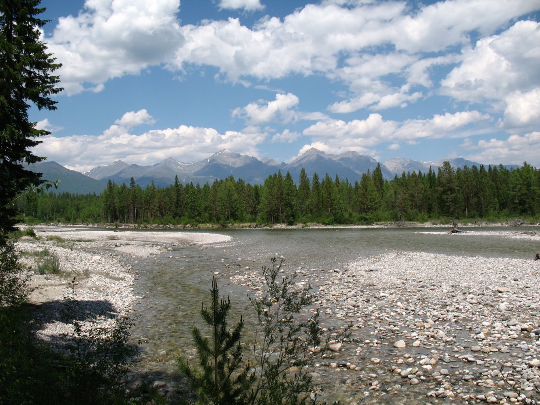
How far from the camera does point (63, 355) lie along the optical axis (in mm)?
7590

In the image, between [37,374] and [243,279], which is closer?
[37,374]

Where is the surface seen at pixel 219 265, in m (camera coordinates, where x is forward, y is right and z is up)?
(26.00, -4.38, -5.49)

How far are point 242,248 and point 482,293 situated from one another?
96.0ft

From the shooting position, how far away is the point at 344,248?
35562 millimetres

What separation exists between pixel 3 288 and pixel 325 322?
1111 cm

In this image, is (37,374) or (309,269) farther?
(309,269)

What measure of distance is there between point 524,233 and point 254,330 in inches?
2325

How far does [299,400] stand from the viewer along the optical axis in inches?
288

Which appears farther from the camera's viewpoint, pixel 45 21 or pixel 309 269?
pixel 309 269

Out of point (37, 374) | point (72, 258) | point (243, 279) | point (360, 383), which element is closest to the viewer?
point (37, 374)

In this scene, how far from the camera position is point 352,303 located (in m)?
13.7

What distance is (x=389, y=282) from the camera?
17.4m

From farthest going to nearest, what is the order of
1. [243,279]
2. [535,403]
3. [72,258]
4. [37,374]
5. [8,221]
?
[72,258] → [243,279] → [8,221] → [535,403] → [37,374]

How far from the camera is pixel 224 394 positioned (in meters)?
4.25

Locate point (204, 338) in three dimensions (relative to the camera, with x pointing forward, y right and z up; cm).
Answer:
(432, -94, -196)

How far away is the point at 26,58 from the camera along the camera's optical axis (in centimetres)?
1055

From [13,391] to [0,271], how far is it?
379 inches

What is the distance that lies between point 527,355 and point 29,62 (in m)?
18.3

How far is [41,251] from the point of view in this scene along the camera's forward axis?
2525 centimetres

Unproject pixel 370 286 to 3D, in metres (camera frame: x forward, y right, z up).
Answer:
(16.62, 5.56, -4.68)

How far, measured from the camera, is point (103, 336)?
10.2m

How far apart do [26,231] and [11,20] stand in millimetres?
37860
